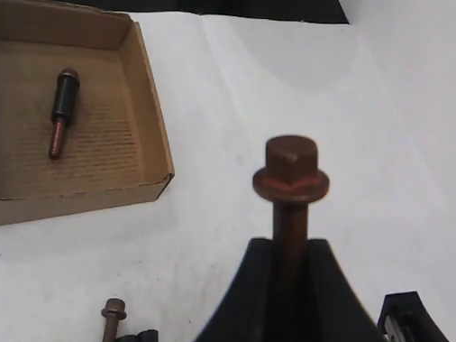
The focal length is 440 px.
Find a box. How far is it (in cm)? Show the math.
Pixel: (150, 91)
Edge pixels: (84, 9), (84, 211)
Apparent span = 211 - 9 = 202 px
Actual span: about 16.3 cm
Distance from the camera = focal length * actual span / apparent span = 440 * 16.3 / 202 = 35.5 cm
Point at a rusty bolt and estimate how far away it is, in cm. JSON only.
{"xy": [291, 179], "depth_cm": 9.8}
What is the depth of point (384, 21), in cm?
60.4
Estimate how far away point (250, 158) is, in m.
0.436
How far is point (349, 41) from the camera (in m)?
0.611
